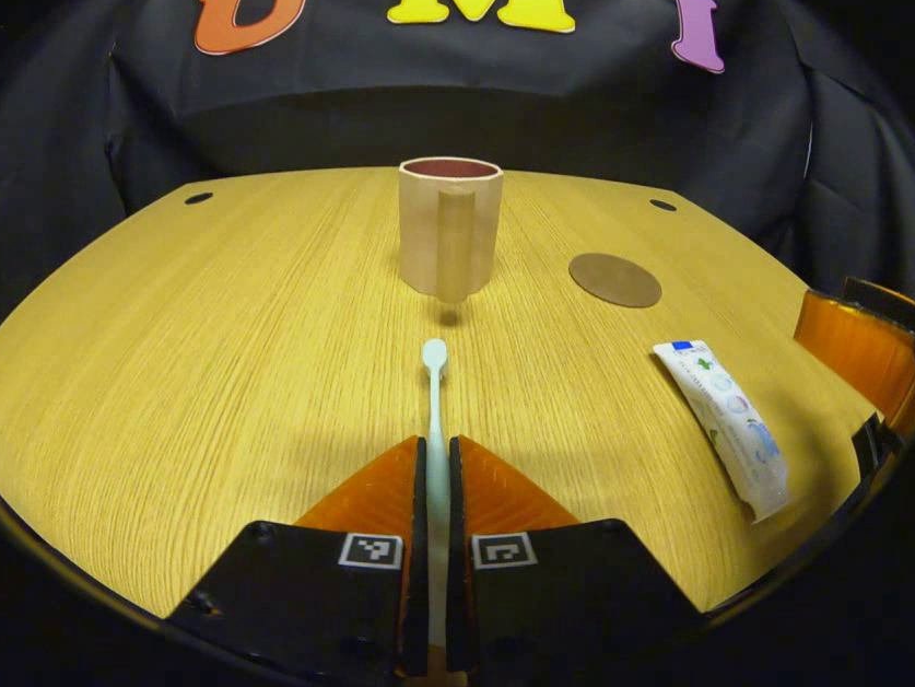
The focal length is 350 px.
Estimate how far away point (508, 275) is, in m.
0.294
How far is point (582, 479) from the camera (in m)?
0.142
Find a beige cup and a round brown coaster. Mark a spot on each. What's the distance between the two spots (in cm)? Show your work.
Beige cup: at (452, 186), depth ≈ 20.1 cm
Round brown coaster: at (607, 276), depth ≈ 29.7 cm
Gap across the image ≈ 15.6 cm
Depth gap = 29.7 − 20.1 = 9.6 cm
Straight-line distance = √(gap across the image² + depth gap²) = √(15.6² + 9.6²) = 18.3 cm
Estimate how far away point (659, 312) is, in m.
0.256
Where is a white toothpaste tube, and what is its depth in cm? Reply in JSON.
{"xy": [724, 410], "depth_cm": 14.5}
